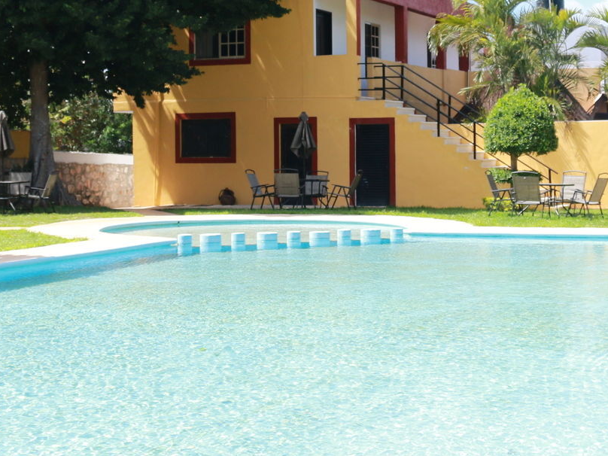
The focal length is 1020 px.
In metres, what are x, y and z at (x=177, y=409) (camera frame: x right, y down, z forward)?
(-0.69, 0.99, 5.77)

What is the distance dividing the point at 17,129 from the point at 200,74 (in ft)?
17.0

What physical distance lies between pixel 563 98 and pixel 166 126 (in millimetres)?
9282

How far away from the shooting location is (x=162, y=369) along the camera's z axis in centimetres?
677

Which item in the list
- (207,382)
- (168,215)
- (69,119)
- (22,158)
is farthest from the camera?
(69,119)

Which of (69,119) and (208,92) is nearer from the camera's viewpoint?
(208,92)

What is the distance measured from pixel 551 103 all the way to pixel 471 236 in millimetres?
7022

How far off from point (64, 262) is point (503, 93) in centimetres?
1293

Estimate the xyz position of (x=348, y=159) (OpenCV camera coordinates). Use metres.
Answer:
(0.96, -1.49, 22.18)

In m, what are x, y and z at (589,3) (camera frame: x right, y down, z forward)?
(6.20, -4.88, 21.78)

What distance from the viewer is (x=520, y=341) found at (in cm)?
763

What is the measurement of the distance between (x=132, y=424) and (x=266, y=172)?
17795 mm

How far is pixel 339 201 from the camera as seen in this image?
22.3m

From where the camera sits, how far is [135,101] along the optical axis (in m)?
22.7

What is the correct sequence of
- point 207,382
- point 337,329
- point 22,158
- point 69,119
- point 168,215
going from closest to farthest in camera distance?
point 207,382 < point 337,329 < point 168,215 < point 22,158 < point 69,119

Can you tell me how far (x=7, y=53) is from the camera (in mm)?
21733

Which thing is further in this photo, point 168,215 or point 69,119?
point 69,119

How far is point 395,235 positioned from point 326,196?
645 centimetres

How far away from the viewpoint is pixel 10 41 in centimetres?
2089

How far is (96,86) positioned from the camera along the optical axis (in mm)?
22715

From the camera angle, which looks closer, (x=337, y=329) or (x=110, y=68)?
(x=337, y=329)

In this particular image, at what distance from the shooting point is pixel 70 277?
11598 millimetres

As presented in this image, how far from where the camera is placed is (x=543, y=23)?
2170cm
